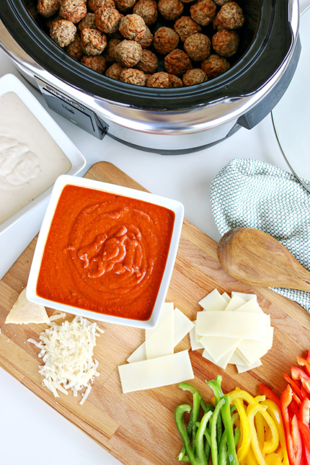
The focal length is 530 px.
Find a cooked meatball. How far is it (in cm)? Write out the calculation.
Position in the image: (165, 40)
Edges: (161, 54), (168, 28)
Span in pixels = sqrt((168 - 161)**2 + (54 - 28)**2) = 27 px
Physical span ~ 2.7 cm
Depth = focal length * physical span / span in pixels = 530 * 2.7 / 27 = 53.0 cm
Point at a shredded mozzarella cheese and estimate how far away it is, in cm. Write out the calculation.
Position in the image: (68, 356)
Edges: (66, 394), (75, 316)
Span in pixels = sqrt((75 - 66)**2 + (394 - 316)**2) = 79 px
Physical span ~ 8.4 cm
Depth = focal length * physical span / span in pixels = 530 * 8.4 / 79 = 56.4 cm
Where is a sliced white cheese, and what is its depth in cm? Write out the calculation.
Position in the image: (156, 372)
Edges: (121, 380), (191, 365)
Span in pixels = sqrt((191 - 121)**2 + (380 - 365)**2) = 72 px
Physical span ~ 7.8 cm
Depth = focal length * physical span / span in pixels = 530 * 7.8 / 72 = 57.4 cm
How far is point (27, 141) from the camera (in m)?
0.569
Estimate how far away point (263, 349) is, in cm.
57.1
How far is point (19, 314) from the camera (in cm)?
57.2
